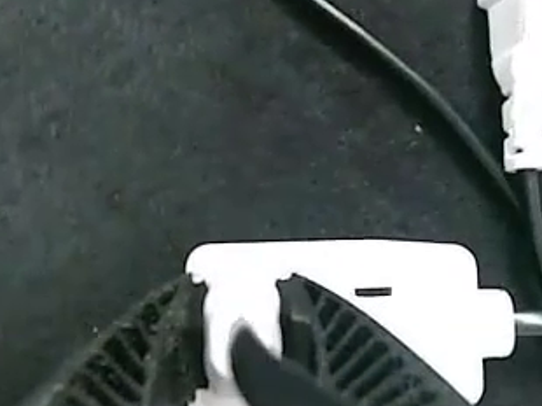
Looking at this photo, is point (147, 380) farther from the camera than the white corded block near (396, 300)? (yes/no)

no

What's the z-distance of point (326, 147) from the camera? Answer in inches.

Roughly 6.1 in.

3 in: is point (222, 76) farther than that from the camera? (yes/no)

yes

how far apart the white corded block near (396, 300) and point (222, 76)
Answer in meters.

About 0.057 m.

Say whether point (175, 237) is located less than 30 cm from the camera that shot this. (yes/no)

yes

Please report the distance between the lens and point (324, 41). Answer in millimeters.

158 mm or so.

